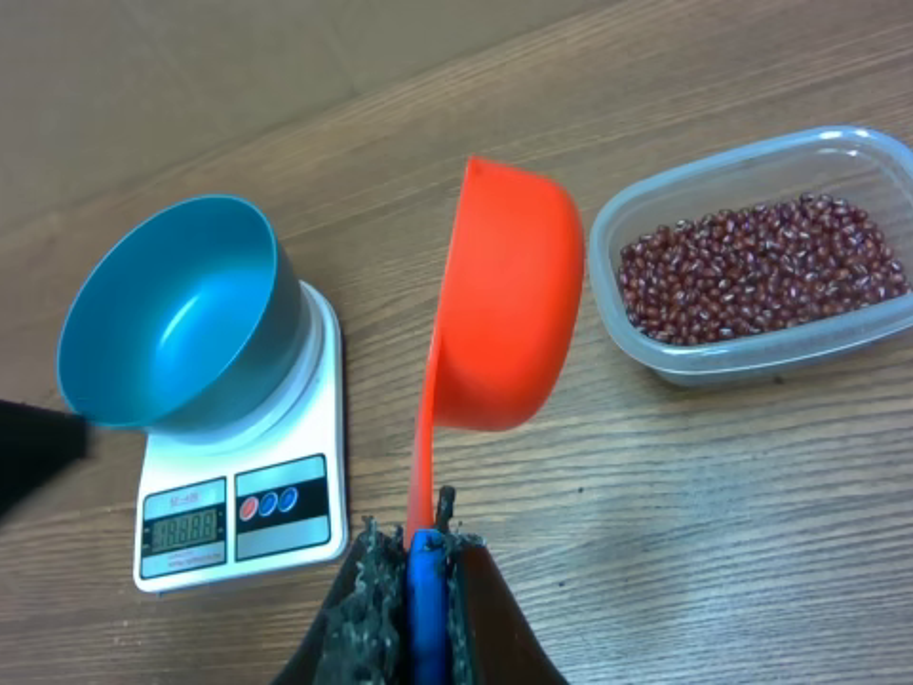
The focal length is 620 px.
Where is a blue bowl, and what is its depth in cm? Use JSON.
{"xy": [181, 335], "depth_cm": 46.3}
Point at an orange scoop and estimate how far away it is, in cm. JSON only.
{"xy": [514, 265], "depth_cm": 11.6}
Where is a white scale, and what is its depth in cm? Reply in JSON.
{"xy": [240, 493], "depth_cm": 39.9}
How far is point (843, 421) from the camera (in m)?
0.317
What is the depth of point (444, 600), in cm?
7.5
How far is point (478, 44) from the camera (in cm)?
56.5
